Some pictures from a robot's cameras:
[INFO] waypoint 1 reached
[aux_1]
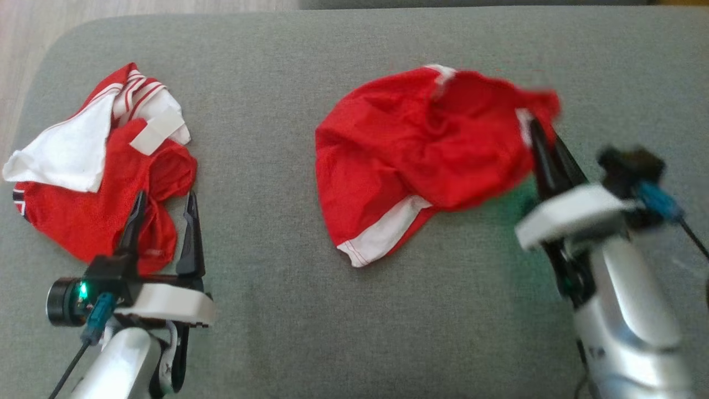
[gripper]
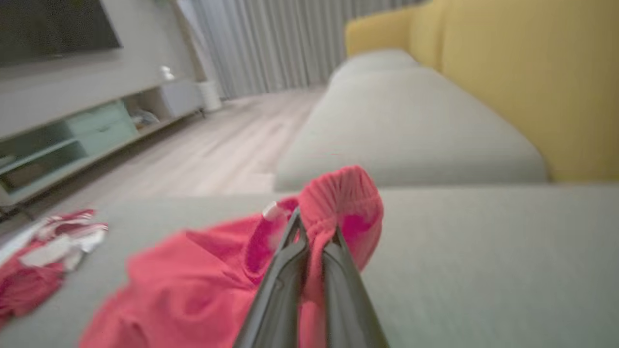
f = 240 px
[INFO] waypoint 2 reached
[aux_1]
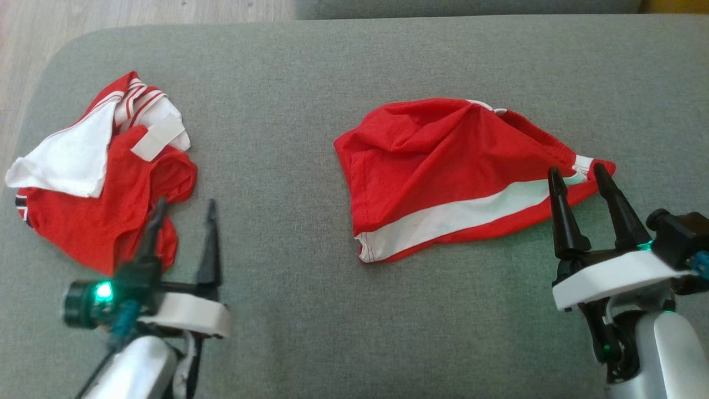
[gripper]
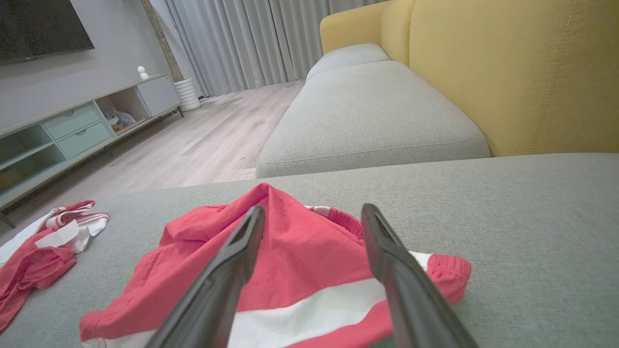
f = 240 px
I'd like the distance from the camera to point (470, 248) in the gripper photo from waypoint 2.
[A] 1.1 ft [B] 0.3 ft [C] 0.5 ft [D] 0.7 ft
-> [D] 0.7 ft
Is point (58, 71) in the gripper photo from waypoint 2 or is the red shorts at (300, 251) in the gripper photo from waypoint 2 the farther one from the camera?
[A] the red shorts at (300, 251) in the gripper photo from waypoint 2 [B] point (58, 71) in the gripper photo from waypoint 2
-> [B] point (58, 71) in the gripper photo from waypoint 2
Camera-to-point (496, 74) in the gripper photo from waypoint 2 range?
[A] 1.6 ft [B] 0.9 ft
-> [A] 1.6 ft
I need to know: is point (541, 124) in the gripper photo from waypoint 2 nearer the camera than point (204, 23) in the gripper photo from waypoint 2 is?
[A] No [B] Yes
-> [B] Yes
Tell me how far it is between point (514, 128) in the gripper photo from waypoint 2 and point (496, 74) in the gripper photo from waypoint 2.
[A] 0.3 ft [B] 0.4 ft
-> [B] 0.4 ft
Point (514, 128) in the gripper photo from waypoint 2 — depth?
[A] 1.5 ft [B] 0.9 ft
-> [A] 1.5 ft
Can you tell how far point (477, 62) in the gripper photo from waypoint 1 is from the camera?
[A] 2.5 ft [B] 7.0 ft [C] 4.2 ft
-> [A] 2.5 ft
